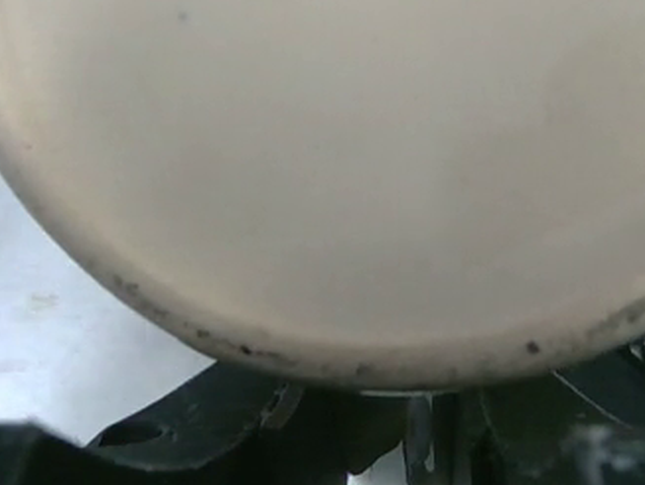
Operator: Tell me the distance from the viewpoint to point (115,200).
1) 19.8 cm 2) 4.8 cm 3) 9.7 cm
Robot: 3
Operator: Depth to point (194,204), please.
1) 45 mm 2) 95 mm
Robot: 2
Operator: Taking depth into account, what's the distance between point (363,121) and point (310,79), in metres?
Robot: 0.008 m.
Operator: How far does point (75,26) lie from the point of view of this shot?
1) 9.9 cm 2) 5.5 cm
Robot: 1
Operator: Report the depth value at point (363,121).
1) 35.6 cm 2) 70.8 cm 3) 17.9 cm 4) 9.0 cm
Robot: 4
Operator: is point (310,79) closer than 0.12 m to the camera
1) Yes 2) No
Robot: 1
